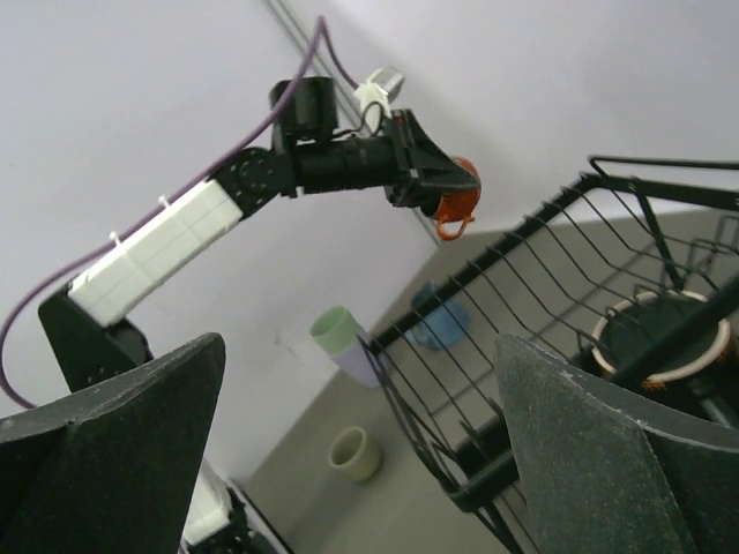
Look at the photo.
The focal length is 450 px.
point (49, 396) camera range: 74 centimetres
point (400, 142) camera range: 50 centimetres
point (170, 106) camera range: 83 centimetres
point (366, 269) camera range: 106 centimetres
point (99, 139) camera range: 77 centimetres
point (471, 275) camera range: 43 centimetres
